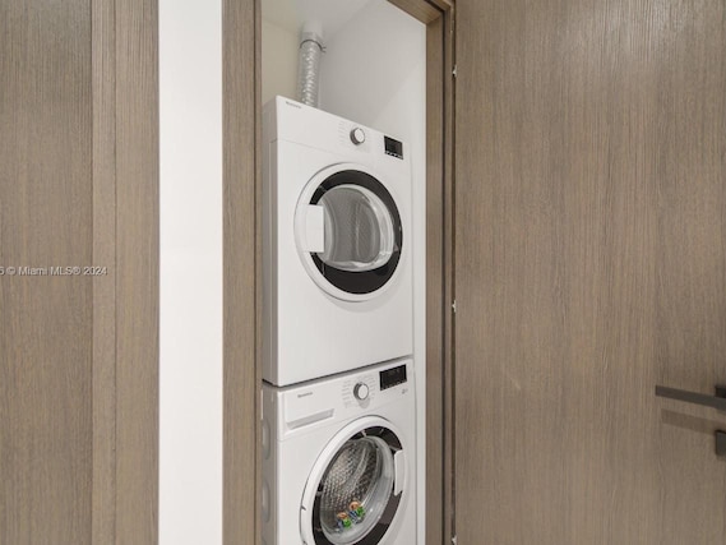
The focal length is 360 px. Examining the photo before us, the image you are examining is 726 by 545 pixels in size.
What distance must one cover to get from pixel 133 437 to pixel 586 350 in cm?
112

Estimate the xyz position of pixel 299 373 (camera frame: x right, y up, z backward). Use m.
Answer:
(-0.19, -0.30, -1.06)

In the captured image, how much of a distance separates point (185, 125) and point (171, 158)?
8cm

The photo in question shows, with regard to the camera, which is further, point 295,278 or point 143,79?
point 295,278

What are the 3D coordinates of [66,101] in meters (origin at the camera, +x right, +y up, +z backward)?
(-0.55, 0.31, -0.66)

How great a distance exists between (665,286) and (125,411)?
1.23m

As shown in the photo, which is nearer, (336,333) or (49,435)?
(49,435)

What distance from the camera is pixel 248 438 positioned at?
87 cm

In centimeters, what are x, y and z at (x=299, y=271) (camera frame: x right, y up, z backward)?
(-19, 0, -106)

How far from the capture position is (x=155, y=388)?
732 mm

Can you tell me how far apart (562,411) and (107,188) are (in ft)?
4.15

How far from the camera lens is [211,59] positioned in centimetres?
79

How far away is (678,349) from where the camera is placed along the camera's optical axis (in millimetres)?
873

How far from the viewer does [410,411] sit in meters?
1.38

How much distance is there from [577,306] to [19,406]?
4.19 ft

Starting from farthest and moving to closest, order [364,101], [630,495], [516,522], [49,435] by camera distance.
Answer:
[364,101] > [516,522] > [630,495] > [49,435]

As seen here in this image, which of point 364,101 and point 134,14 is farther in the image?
point 364,101

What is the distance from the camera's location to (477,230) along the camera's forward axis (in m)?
1.24

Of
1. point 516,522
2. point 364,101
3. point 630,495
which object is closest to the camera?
point 630,495

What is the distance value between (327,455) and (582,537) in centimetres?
75

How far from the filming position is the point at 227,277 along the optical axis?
0.82 metres

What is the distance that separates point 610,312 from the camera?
97cm

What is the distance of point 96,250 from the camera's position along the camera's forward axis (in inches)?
26.6
